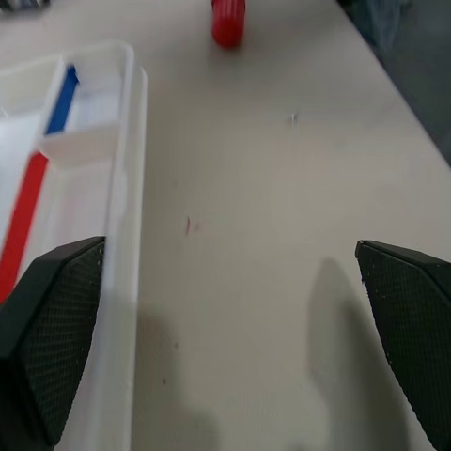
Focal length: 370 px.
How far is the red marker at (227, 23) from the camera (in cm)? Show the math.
Actual size ~ 1.5 cm
Edges: (212, 23), (243, 24)
Apparent size = sqrt((243 - 212)**2 + (24 - 23)**2) = 31 px
Depth = focal length * actual size / apparent size = 370 * 1.5 / 31 = 17.9 cm
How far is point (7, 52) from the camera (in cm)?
21.8
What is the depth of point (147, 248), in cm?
12.1
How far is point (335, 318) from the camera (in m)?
0.099
